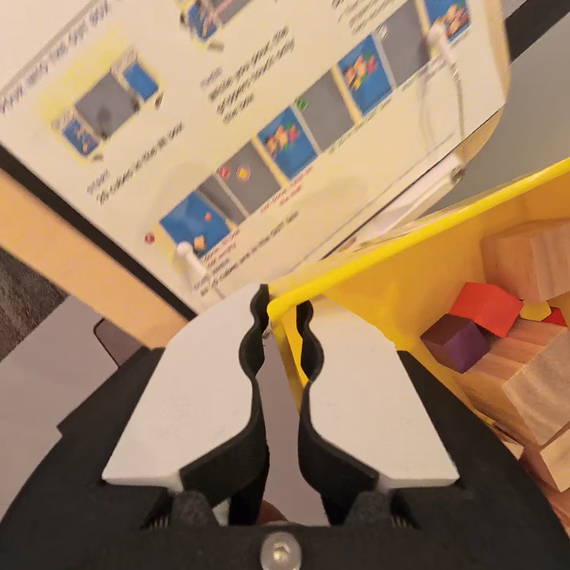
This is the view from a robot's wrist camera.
<question>Quick one: depth of the spot at pixel (246,335) in cm? Digits only.</question>
<answer>9.8</answer>
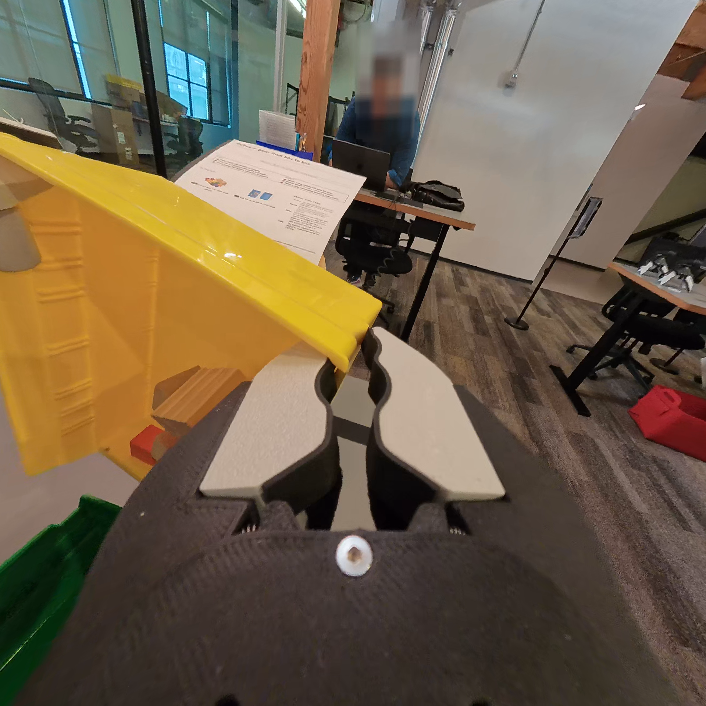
<question>Quick one: depth of the spot at pixel (583,404) in cm? Digits only.</question>
<answer>205.3</answer>
